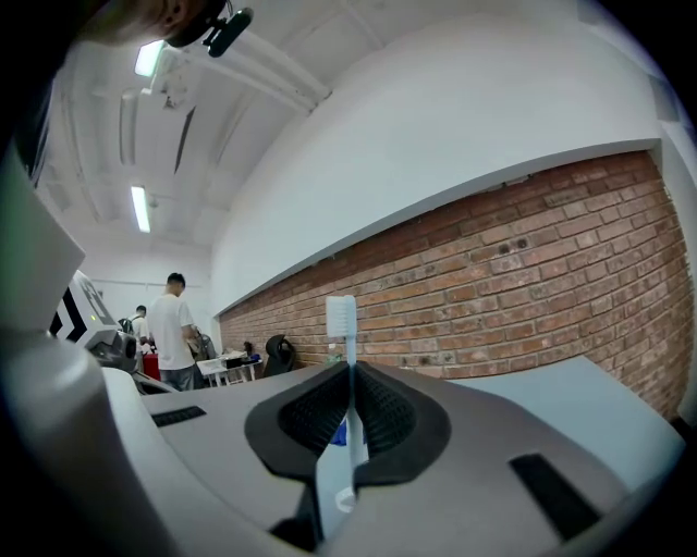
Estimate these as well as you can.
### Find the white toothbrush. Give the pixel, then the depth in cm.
[341, 326], 10.2 cm

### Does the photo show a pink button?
no

